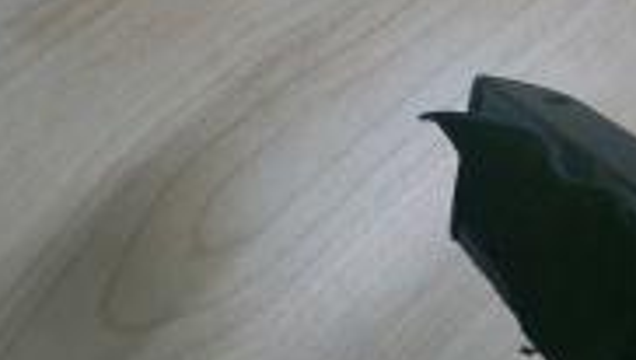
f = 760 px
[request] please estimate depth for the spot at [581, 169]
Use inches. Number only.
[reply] 3.6
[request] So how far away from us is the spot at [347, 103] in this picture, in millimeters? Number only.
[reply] 155
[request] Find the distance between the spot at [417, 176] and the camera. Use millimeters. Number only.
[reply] 159
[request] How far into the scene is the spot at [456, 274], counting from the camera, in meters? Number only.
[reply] 0.160
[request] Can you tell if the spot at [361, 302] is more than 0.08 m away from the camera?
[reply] Yes.
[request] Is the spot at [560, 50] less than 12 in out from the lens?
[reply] Yes.
